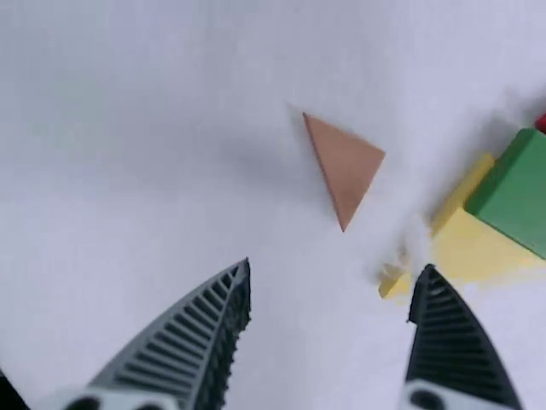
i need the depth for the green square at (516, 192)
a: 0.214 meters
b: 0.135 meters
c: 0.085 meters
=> b
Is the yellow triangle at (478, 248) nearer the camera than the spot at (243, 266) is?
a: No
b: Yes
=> a
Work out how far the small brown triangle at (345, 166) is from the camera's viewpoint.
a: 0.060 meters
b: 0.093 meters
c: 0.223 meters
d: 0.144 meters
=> d
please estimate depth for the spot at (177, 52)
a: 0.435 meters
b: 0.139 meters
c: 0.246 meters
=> b
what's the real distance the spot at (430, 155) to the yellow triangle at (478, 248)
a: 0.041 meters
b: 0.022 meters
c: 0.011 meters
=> a
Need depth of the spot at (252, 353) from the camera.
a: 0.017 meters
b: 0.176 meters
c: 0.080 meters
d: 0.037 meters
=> b
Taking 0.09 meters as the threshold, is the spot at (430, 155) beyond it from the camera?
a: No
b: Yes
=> b
